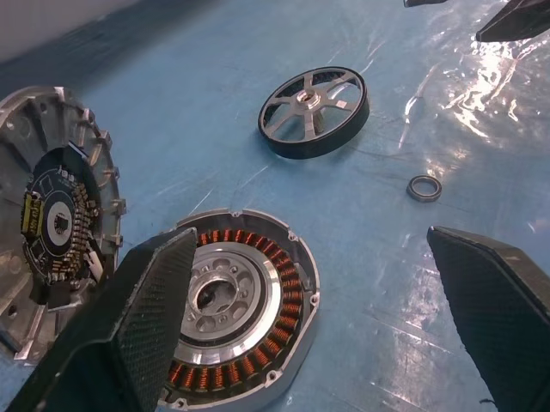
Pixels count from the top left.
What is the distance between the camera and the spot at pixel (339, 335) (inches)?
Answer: Around 6.8 in.
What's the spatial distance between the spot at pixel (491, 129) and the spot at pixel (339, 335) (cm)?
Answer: Around 20.5 cm.
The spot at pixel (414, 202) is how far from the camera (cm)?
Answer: Around 22.3 cm.
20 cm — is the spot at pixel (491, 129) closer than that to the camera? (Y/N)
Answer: N.
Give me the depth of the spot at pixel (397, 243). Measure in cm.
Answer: Around 20.5 cm.
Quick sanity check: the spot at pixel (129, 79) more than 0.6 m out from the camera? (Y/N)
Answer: N.
